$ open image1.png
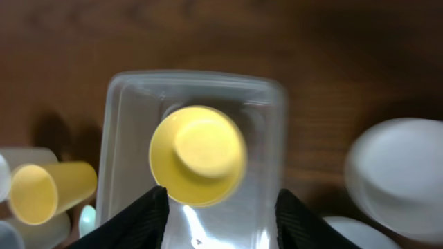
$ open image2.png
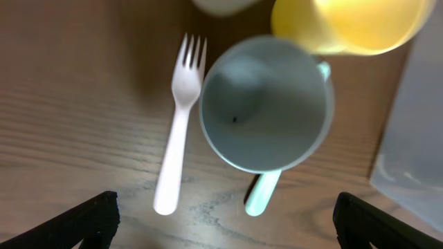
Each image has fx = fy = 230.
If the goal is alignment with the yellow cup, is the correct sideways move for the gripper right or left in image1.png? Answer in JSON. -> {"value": "left"}
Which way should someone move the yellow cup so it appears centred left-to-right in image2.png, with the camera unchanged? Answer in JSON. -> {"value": "left"}
